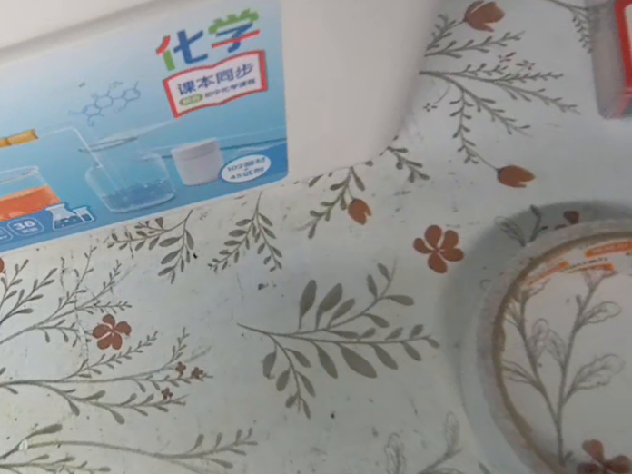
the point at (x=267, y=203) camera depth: 25.5 centimeters
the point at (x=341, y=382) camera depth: 22.6 centimeters
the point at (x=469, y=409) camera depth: 22.3 centimeters
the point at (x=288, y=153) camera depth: 22.4 centimeters
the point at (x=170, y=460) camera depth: 21.4 centimeters
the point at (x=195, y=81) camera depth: 17.0 centimeters
